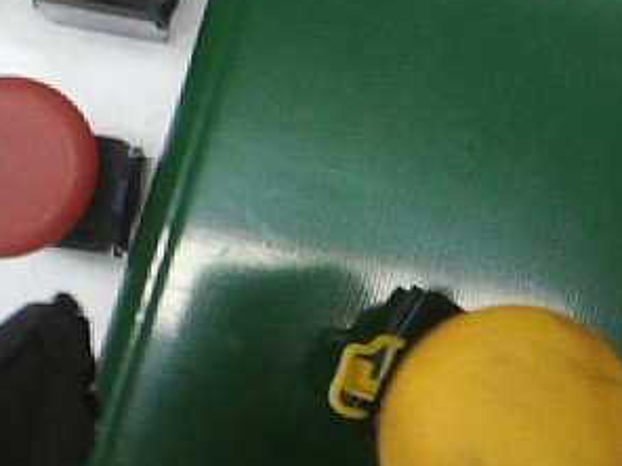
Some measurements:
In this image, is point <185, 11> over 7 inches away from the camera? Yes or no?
Yes
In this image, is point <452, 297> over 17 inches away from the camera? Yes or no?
No
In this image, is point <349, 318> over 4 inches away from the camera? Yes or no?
Yes
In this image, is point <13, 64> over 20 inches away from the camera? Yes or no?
No
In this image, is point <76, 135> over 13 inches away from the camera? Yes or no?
No
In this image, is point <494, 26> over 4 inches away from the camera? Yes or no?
Yes
